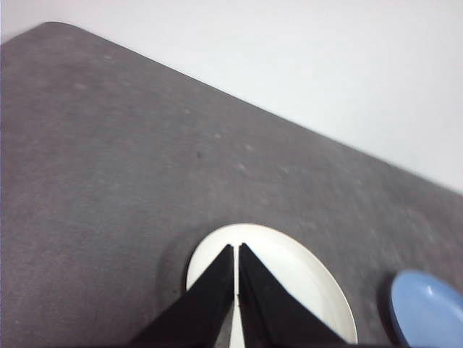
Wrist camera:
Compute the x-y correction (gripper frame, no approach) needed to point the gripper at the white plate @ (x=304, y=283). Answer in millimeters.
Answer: Right: 82 mm; down: 199 mm.
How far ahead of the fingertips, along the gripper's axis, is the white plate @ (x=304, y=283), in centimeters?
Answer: About 23 cm.
